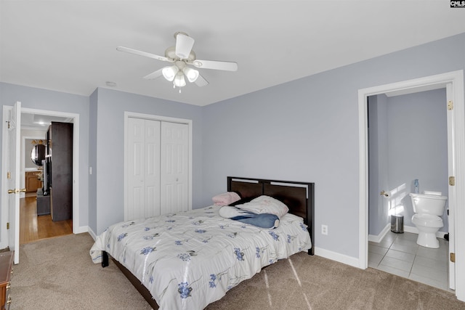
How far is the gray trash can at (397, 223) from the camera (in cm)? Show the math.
Opposite edges: (397, 214), (397, 233)
Physical size: about 32.6 cm
Size in pixels = 233 - 214 = 19 px
Focal length: about 230 px
Depth = focal length * physical size / size in pixels = 230 * 32.6 / 19 = 394.6 cm
